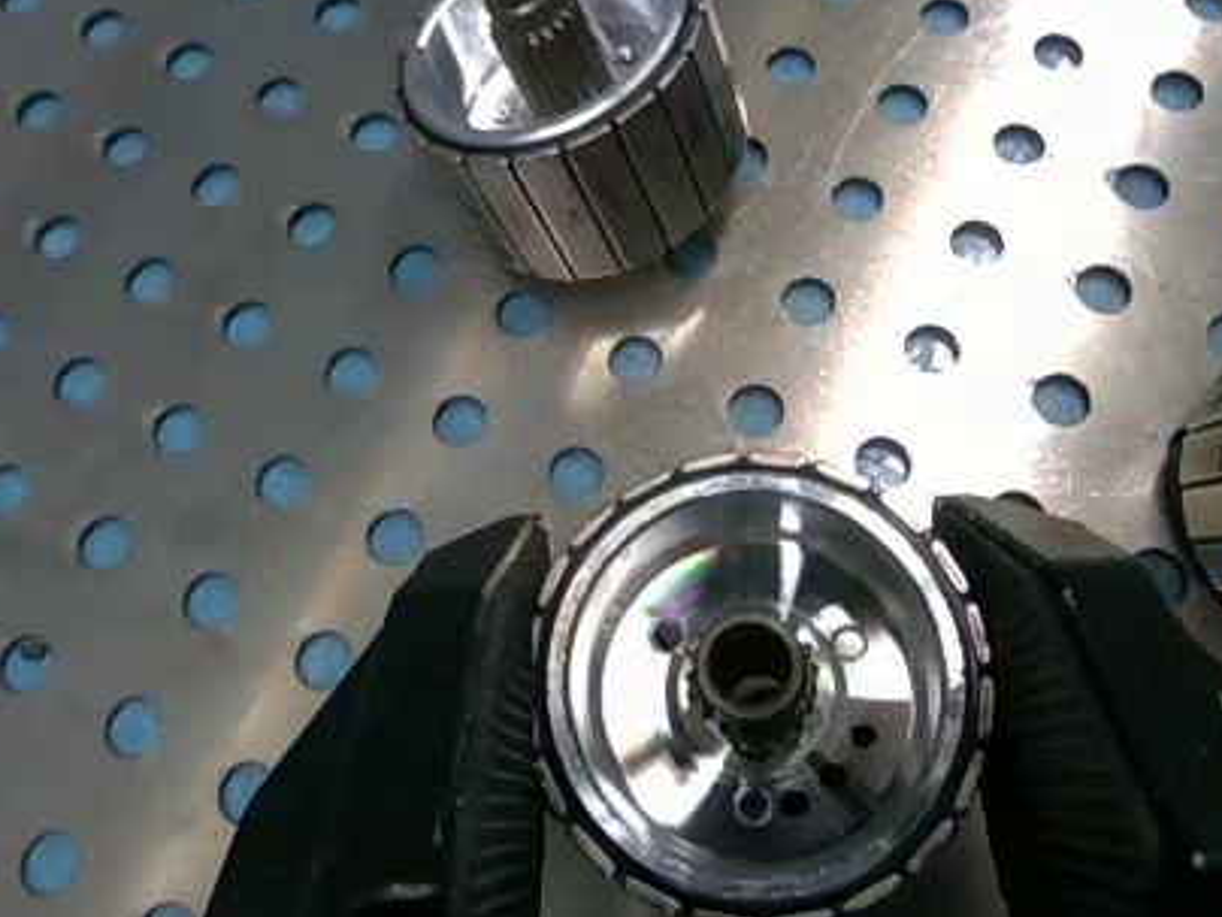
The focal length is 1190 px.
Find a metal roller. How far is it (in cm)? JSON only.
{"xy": [570, 86], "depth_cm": 12.9}
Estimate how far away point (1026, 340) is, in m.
0.13
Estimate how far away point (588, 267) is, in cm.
13.6
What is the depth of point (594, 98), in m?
0.12
